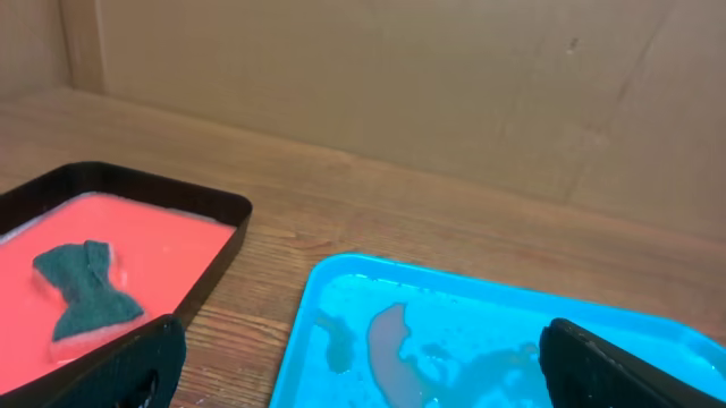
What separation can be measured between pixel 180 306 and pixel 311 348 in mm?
97

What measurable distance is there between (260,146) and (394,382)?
42.1 centimetres

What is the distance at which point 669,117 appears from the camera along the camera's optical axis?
537mm

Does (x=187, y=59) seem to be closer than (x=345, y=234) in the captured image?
No

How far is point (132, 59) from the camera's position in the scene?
0.61m

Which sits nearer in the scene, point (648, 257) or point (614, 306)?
point (614, 306)

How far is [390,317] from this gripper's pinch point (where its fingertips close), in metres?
0.23

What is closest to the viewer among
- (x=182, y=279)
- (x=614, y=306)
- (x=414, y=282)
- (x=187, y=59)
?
(x=182, y=279)

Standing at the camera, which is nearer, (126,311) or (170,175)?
(126,311)

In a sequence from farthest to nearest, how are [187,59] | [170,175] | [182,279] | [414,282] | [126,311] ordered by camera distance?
1. [187,59]
2. [170,175]
3. [414,282]
4. [182,279]
5. [126,311]

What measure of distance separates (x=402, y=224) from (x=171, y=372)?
1.262ft

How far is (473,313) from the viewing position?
13.59 inches

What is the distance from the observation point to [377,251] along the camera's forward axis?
0.40 meters

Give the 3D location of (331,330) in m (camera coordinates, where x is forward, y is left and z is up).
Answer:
(0.295, 0.026, -0.100)

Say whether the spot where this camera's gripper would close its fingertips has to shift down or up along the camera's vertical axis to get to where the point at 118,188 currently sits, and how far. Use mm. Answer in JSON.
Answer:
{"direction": "up", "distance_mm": 51}

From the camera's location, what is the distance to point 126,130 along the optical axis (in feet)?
1.75

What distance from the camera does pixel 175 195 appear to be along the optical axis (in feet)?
1.22

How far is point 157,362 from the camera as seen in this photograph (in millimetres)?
82

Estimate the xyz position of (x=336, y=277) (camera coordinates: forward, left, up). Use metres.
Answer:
(0.346, 0.026, -0.067)

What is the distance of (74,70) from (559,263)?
2.731ft

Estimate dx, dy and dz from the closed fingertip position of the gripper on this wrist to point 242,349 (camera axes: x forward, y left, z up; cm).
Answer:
(17.2, 8.8, -7.1)

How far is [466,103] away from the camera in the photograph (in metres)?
0.57

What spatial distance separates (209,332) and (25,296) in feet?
0.42

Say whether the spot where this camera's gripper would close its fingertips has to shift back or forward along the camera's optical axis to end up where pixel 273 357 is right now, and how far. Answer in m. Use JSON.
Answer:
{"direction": "forward", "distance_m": 0.172}

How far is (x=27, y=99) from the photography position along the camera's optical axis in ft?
1.82

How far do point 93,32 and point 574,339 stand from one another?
2.564ft

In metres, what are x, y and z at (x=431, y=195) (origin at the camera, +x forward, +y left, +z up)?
(0.549, -0.100, 0.015)
